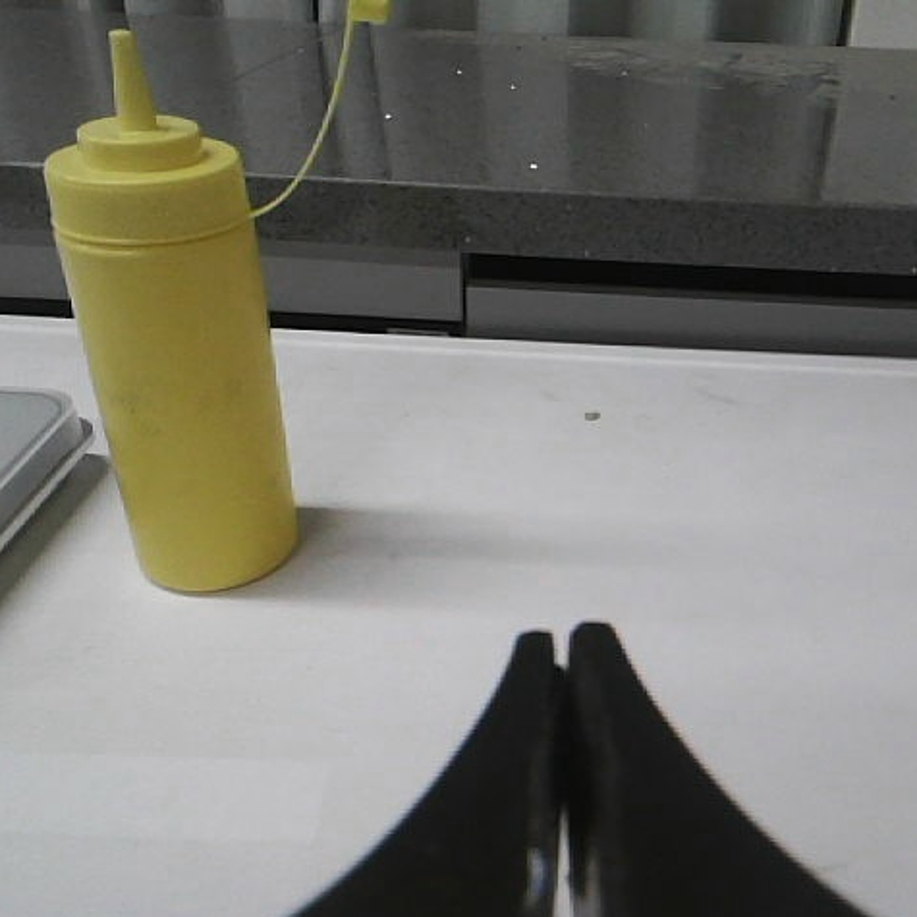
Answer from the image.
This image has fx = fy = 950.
Query: How far does the TCP still need to travel forward to reach the level of the scale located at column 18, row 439?
Result: about 10.8 inches
Query: The scale sits on which side of the fingers, left or right?
Result: left
